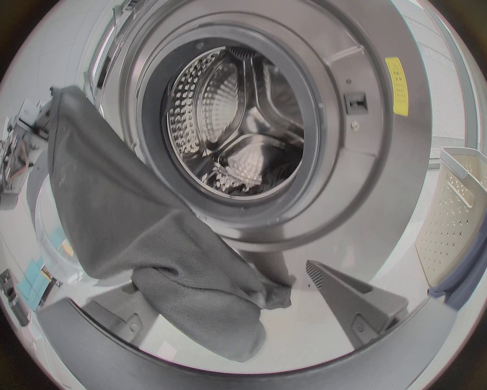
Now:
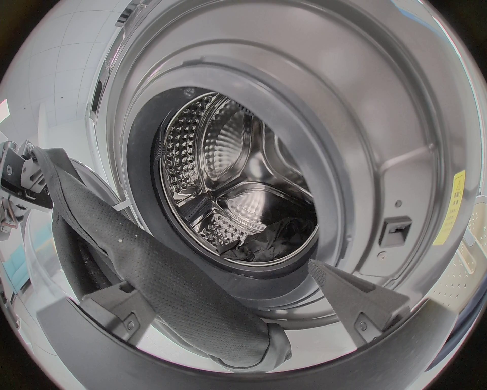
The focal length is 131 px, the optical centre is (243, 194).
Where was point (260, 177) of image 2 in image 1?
[256, 132]
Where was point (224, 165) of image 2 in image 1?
[222, 124]
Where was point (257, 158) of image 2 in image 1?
[252, 115]
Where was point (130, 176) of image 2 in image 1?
[143, 126]
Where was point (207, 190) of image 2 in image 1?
[208, 152]
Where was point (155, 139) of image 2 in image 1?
[164, 94]
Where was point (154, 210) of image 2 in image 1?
[165, 160]
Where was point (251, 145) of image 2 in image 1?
[246, 103]
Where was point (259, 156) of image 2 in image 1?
[254, 112]
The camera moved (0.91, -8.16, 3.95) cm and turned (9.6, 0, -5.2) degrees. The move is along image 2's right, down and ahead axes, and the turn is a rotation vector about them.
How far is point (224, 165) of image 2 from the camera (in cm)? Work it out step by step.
Same point in image 1: (222, 124)
Lens distortion: too large to triangulate
Depth by eye ~ 43.8 cm
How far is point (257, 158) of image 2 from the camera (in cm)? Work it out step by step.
Same point in image 1: (252, 115)
Lens distortion: too large to triangulate
Depth by eye ~ 35.8 cm
